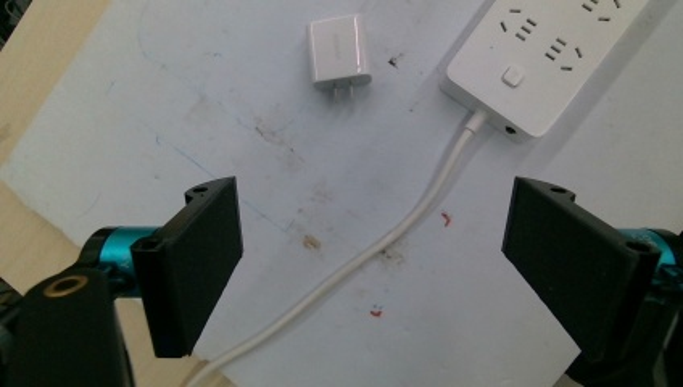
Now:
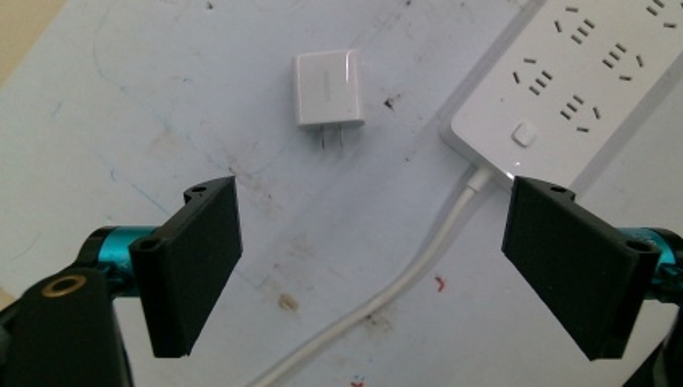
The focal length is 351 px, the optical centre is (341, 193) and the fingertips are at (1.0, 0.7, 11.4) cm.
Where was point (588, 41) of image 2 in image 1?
out of view
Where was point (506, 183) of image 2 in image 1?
[502, 125]
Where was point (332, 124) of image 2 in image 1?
[344, 80]
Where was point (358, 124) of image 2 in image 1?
[366, 80]
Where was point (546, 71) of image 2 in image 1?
[531, 19]
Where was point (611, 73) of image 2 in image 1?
[590, 16]
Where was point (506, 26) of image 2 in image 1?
out of view
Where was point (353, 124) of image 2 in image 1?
[362, 81]
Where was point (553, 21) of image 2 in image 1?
out of view
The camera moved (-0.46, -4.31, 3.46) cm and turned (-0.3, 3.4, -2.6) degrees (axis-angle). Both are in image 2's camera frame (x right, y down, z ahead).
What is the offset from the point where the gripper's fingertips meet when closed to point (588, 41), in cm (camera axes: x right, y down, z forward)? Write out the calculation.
In image 1: out of view, so can't triangulate
Estimated depth ≈ 22.5 cm
Right of the camera ≈ 16.0 cm
Down from the camera ≈ -9.9 cm
Offset = (right, down, depth) − fingertips = (16.0, -9.9, 22.5) − (1.0, 0.7, 11.4) = (15.0, -10.6, 11.1) cm
Would the fingertips close on that exact spot? no
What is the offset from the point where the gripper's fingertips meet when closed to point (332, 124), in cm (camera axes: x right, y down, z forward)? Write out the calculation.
In image 1: (344, 80)
Lens distortion: small
With the camera's turn undone = (344, 80) rotated by (0.3, -3.4, 2.6) degrees = (328, 78)
Shift in y = 78 − 124 = -46 px
Pixels from centre = 78 − 193 = -115 px
Depth = (focal length × move down − pixels from centre × move ahead) ÷ shift = (351 × (-4.31) − (-115) × 3.46) ÷ (-46) = (-1512.81 − (-397.9)) ÷ (-46) = -1114.91 ÷ (-46) = 24.2 cm
Right of the camera = (x − centre x) × depth ÷ focal length = (332 − 341) × 24.2 ÷ 351 = -0.6 cm
Down from the camera = (y − centre y) × depth ÷ focal length = (124 − 193) × 24.2 ÷ 351 = -4.8 cm
Offset = (right, down, depth) − fingertips = (-0.6, -4.8, 24.2) − (1.0, 0.7, 11.4) = (-1.6, -5.5, 12.8) cm
Would the fingertips close on that exact spot? no
